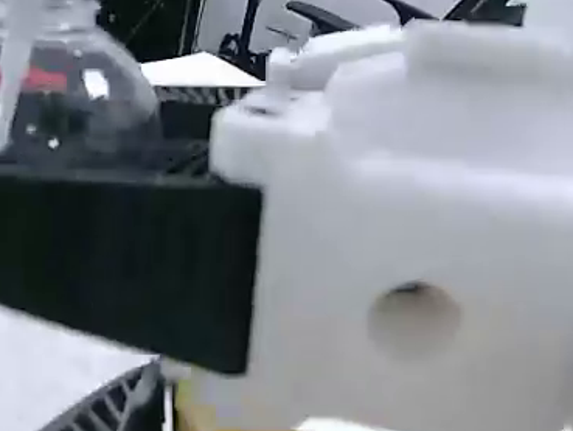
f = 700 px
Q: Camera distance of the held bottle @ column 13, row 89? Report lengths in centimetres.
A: 10 cm
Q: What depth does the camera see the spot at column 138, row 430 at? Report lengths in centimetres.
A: 11 cm
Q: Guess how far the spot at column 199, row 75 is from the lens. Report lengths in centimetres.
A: 68 cm
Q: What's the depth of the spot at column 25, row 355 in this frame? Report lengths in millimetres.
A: 306 mm
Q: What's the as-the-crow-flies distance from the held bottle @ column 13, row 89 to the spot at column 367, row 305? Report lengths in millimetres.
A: 61 mm
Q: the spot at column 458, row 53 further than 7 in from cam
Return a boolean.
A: False
